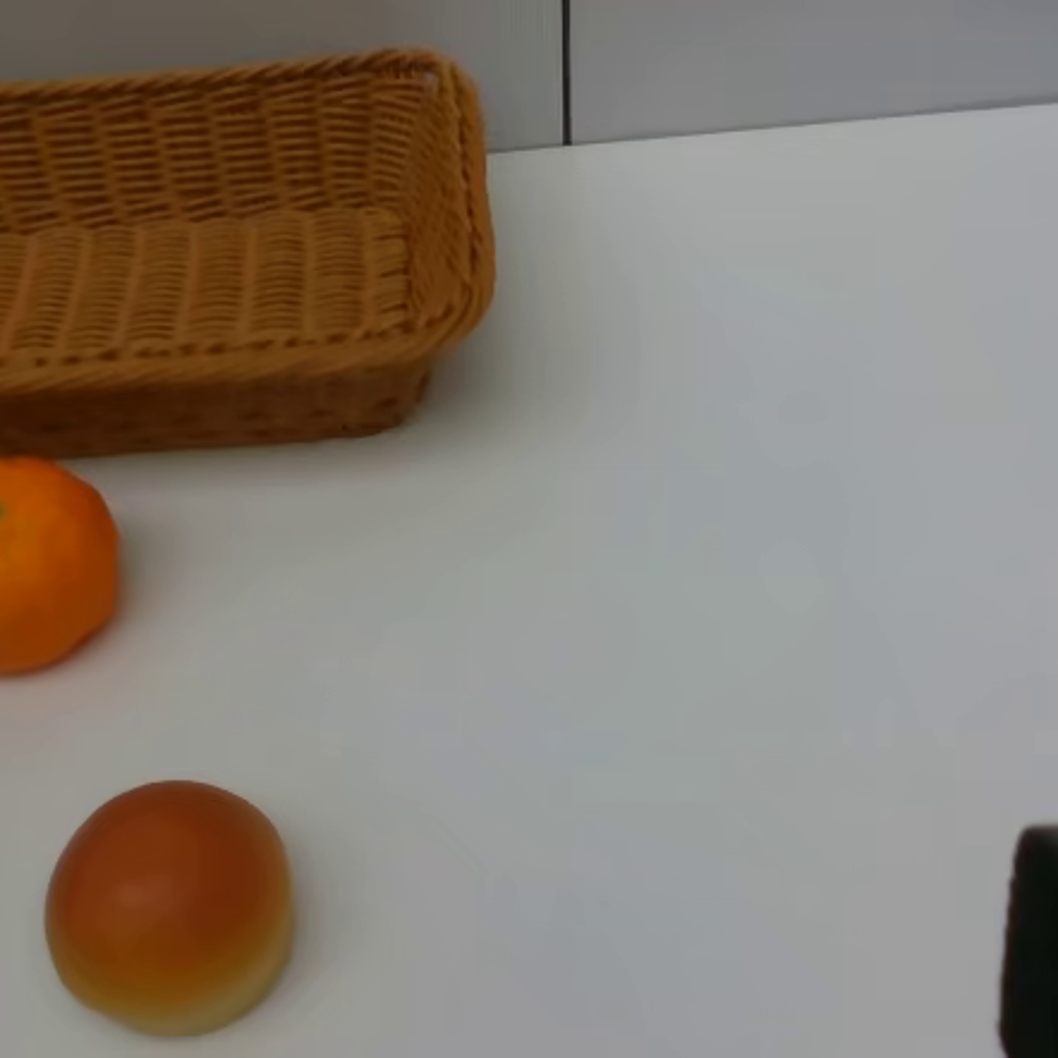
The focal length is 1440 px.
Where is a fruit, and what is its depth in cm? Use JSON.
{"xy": [5, 563], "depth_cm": 43.7}
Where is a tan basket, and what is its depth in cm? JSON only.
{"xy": [223, 257], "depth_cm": 58.4}
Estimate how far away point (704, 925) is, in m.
0.386
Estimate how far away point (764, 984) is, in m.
0.374
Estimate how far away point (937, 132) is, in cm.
61.8
